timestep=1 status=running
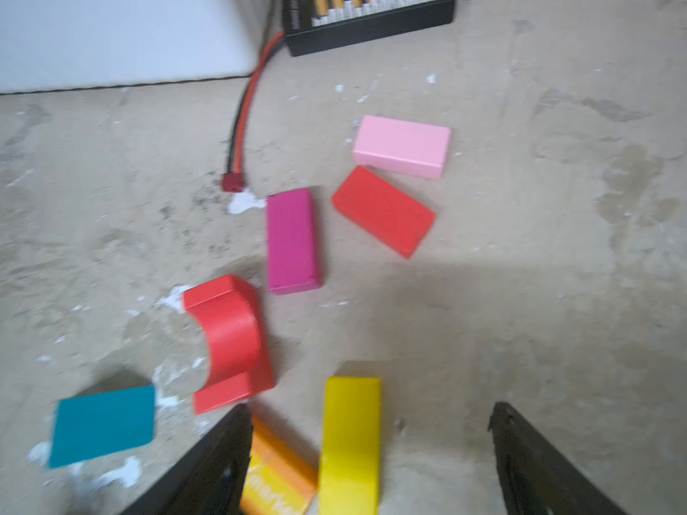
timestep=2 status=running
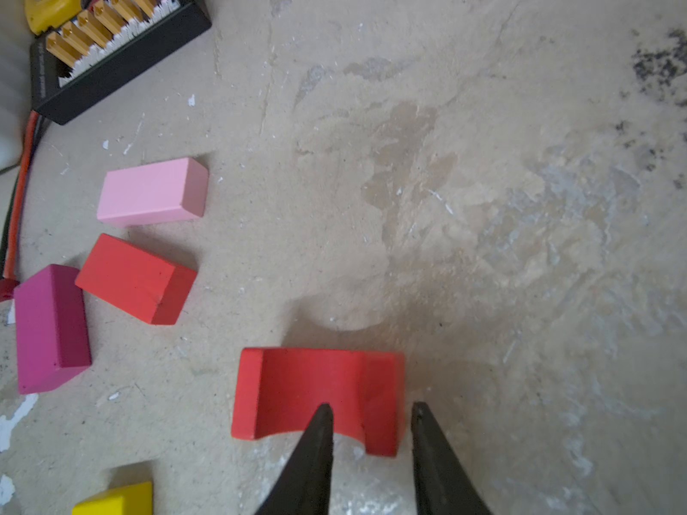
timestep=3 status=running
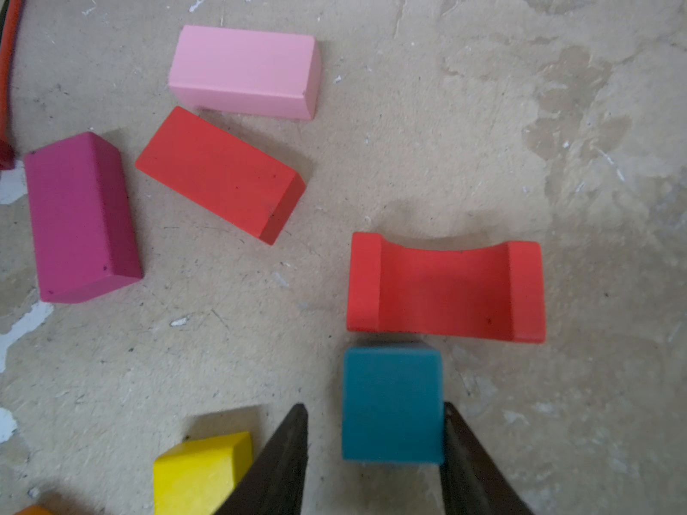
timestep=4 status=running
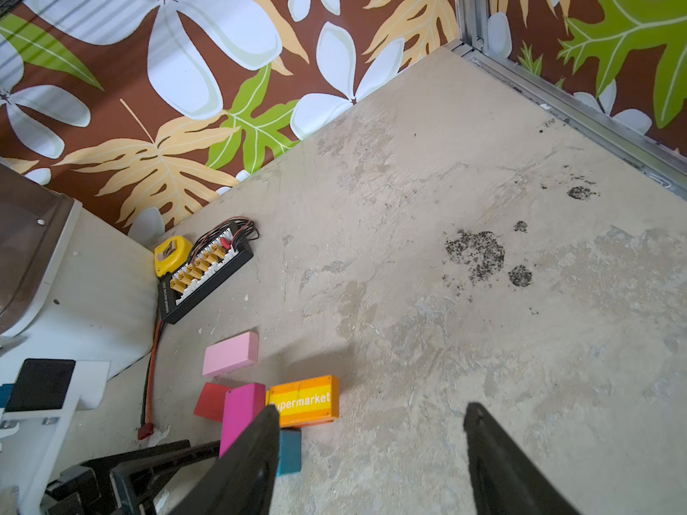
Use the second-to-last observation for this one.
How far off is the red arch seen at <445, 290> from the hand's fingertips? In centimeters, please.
Approximately 4.8cm

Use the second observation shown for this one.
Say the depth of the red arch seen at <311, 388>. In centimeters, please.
Approximately 11.2cm

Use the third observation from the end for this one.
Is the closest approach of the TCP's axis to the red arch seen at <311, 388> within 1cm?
No

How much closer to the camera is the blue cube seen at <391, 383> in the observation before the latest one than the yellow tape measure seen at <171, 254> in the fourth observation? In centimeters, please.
34.3cm

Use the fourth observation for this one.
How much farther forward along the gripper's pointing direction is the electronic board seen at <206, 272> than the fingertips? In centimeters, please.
Approximately 28.1cm

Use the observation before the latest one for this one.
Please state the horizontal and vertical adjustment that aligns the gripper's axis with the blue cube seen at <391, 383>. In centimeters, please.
0.7cm right, 1.7cm up

